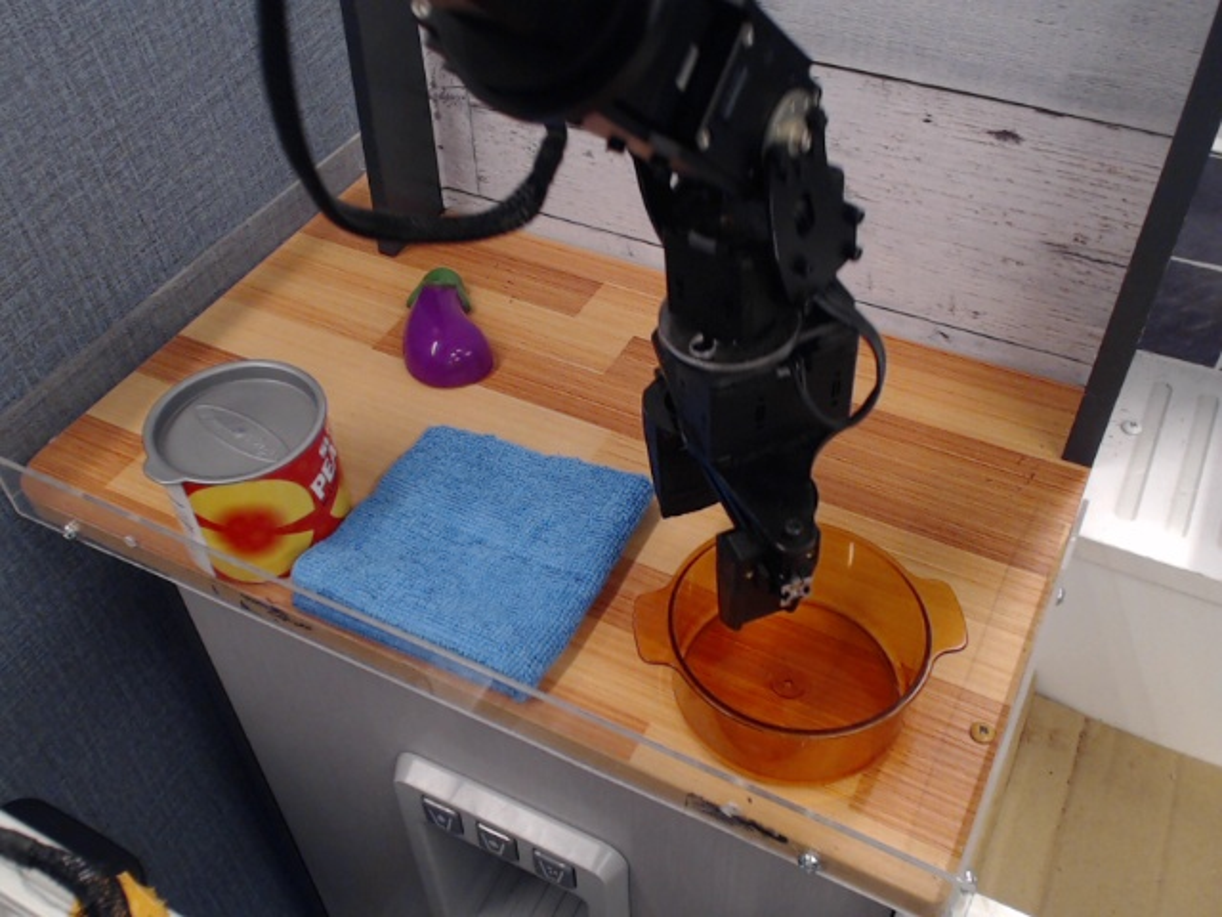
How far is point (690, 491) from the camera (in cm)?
41.7
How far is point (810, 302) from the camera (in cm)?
31.1
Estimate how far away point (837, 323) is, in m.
0.322
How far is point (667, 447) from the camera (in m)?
0.396
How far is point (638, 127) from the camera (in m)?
0.235
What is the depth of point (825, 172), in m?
0.284
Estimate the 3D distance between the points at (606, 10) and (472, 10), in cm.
2.7
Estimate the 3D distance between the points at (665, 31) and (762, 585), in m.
0.193
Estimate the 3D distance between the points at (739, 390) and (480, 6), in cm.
16.7
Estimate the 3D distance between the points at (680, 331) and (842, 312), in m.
0.047
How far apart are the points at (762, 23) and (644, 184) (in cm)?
6.4
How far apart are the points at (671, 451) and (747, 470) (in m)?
0.057
